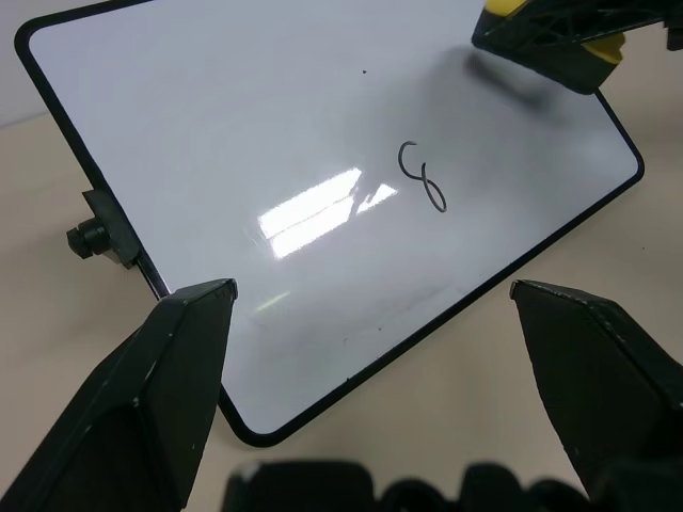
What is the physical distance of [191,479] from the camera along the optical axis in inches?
2.84

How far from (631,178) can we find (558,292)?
0.186 meters

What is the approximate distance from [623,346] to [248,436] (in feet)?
0.321

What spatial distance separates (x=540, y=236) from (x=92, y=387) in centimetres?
18.8

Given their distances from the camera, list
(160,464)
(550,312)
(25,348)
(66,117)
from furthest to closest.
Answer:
(25,348) > (66,117) > (550,312) > (160,464)

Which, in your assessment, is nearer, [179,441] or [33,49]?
[179,441]

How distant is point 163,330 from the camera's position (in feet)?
0.224

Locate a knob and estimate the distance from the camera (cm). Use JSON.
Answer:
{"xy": [90, 237], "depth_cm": 11.8}

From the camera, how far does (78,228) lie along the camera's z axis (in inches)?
4.72

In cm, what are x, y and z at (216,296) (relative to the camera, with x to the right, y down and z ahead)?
(-2.7, 0.8, 9.4)

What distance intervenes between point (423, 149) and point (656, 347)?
121 mm

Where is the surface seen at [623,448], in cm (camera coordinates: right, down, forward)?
(4.5, 3.0, 6.5)

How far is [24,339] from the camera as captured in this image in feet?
0.592

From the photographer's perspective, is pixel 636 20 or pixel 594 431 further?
pixel 636 20

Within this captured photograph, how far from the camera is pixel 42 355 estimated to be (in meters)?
0.180

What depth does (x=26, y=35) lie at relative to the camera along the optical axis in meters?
0.129

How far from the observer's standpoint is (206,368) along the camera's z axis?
81mm

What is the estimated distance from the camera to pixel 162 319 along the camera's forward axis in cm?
7.1
